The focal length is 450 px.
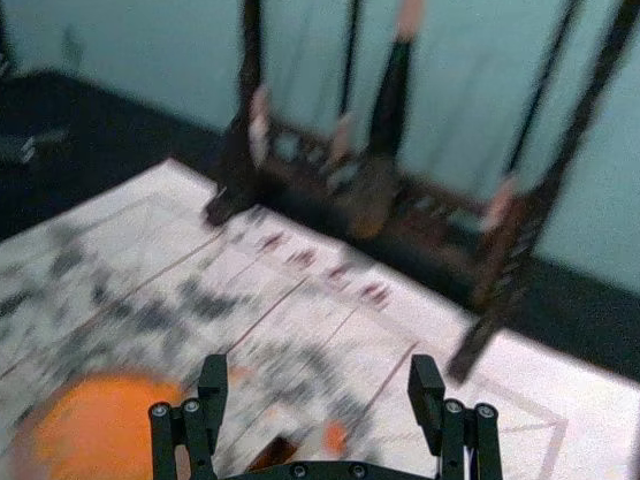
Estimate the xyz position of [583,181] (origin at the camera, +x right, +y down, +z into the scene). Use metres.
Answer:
(0.213, -0.048, 0.374)

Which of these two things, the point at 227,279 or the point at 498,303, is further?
the point at 227,279

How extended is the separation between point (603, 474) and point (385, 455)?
0.404 feet

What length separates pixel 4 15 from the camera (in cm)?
77.1

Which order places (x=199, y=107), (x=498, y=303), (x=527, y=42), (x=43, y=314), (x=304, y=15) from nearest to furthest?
(x=498, y=303)
(x=43, y=314)
(x=527, y=42)
(x=304, y=15)
(x=199, y=107)

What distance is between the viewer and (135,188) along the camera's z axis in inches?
18.41

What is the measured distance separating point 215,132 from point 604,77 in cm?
45.0

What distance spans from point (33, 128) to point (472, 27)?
1.743 ft

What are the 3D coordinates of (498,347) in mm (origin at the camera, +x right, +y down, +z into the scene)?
(128, 77, 334)

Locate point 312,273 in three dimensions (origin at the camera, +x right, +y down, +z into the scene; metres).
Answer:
(-0.007, 0.028, 0.381)

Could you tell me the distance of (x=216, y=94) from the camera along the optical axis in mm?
561

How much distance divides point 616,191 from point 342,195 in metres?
0.215

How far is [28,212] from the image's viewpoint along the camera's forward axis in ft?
1.392

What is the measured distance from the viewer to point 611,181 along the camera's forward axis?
362 mm

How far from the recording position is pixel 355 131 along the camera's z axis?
46.4 centimetres

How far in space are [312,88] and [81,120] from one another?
33.0cm

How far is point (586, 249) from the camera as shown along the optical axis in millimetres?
397

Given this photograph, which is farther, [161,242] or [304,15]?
[304,15]

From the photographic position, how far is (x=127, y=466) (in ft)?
0.765

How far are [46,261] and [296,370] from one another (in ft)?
0.774

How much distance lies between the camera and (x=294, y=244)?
0.411 meters

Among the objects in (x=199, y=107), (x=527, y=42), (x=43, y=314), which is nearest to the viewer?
(x=43, y=314)

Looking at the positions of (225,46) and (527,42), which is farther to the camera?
(225,46)
